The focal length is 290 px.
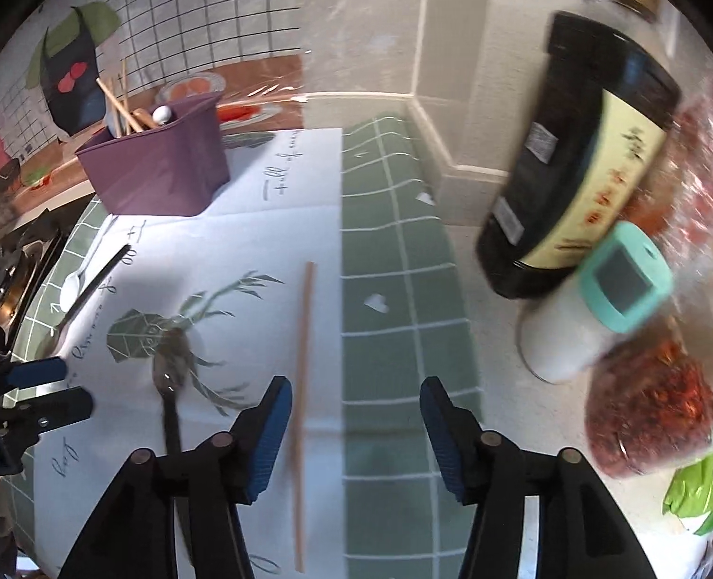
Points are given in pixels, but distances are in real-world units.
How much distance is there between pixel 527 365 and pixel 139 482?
0.23 m

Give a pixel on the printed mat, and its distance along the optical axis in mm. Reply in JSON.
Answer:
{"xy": [394, 288], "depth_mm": 207}

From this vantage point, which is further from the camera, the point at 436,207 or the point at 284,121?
the point at 284,121

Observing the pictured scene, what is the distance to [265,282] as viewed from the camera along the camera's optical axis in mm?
215

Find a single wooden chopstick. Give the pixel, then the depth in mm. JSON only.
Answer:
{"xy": [304, 345], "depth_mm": 185}

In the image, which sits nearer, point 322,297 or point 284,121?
point 322,297

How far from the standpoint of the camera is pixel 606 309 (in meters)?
0.11

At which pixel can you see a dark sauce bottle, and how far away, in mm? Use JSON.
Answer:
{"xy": [579, 173], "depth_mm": 115}

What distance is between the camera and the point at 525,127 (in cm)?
18.1

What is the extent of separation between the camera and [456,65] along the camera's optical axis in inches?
7.27

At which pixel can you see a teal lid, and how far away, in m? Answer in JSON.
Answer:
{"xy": [593, 311], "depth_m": 0.119}

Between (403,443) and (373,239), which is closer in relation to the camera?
(403,443)

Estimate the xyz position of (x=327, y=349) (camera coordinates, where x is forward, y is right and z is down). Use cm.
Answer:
(18.4, -1.9, 3.9)

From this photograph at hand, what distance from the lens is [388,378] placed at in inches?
6.69

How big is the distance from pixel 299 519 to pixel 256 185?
29.8cm

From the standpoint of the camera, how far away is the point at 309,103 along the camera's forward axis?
0.33 meters

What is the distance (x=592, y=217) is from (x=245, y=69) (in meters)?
0.41

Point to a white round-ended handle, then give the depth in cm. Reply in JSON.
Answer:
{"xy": [162, 111], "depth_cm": 21.5}

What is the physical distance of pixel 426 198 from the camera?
0.24 metres

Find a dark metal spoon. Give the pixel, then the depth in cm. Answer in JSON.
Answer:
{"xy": [169, 363], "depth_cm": 17.3}

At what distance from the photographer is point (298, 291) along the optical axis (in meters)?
0.21

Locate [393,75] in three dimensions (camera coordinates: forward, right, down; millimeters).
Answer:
(309, 49, -285)

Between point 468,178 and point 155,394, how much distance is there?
29.3cm
